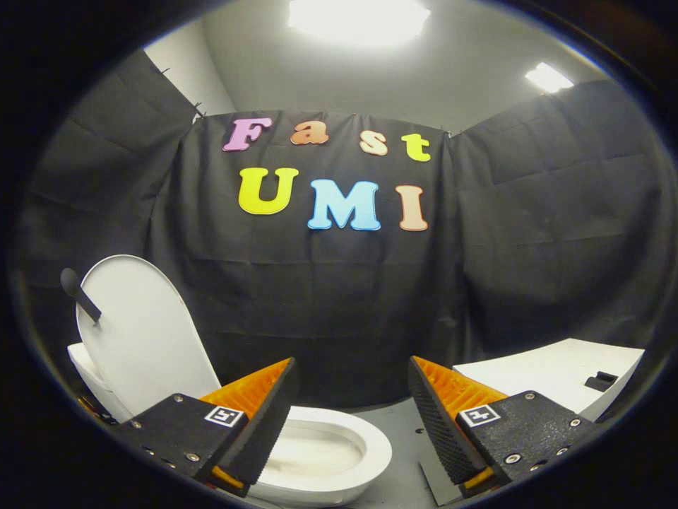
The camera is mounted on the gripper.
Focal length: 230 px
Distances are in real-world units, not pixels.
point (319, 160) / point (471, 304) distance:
48.5 inches
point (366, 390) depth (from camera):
39.1 inches
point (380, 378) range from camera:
40.0 inches
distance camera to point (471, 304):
41.1 inches
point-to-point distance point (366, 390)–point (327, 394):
8.0 inches
